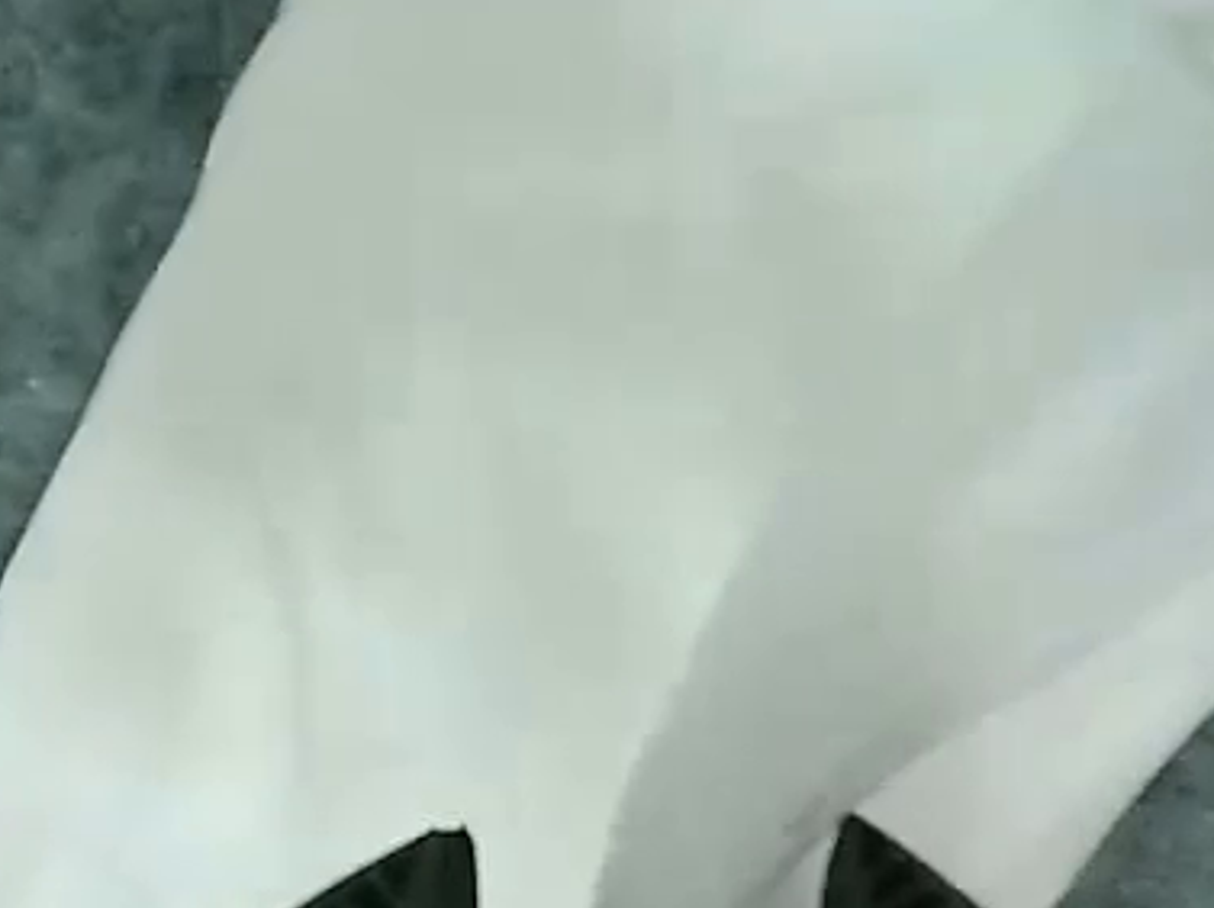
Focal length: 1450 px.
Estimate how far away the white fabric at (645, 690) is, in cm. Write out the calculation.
Real size ≈ 12.9 cm
Edges: (84, 422), (1060, 889)
Size in the image = √((1060 − 84)² + (889 − 422)²) = 1082 px
Depth = focal length × real size / size in the image = 1450 × 12.9 / 1082 = 17.3 cm
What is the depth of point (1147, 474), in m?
0.164
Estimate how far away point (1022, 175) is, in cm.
15.7
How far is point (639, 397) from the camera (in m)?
0.165
